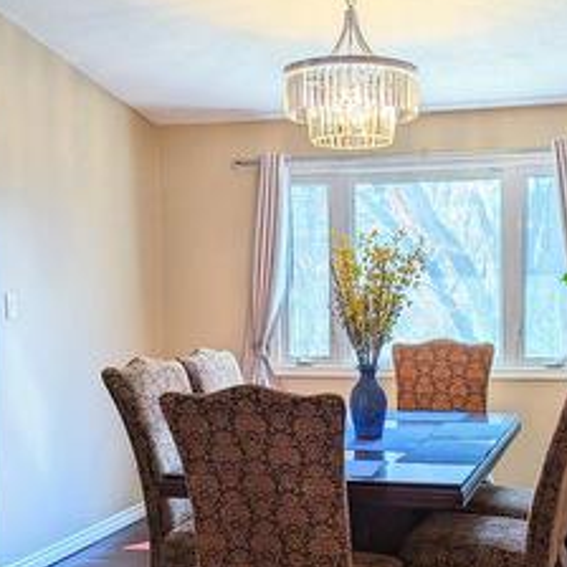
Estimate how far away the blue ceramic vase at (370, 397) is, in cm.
340.2
